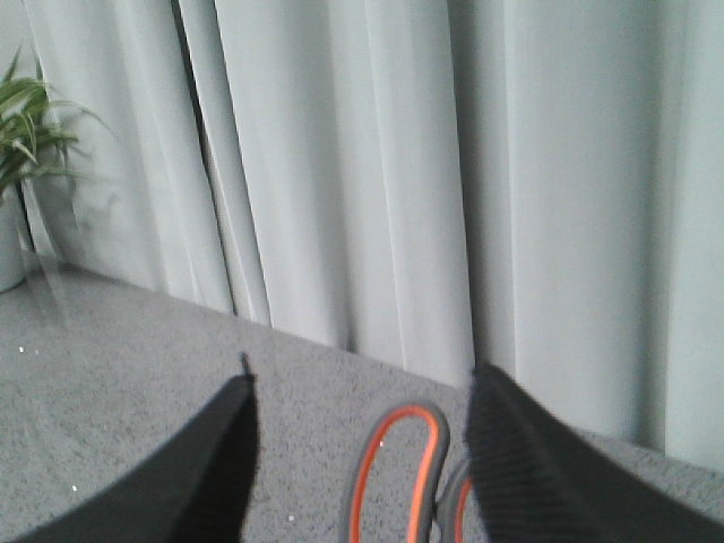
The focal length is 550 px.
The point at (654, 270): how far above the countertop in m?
0.128
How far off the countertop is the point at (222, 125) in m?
0.242
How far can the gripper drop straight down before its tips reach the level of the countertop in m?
0.218
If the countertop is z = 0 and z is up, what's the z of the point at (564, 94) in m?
0.256
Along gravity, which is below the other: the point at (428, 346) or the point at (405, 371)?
point at (405, 371)
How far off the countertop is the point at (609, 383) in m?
0.036
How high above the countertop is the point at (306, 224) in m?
0.140
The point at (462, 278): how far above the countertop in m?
0.104
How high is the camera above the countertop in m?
0.286
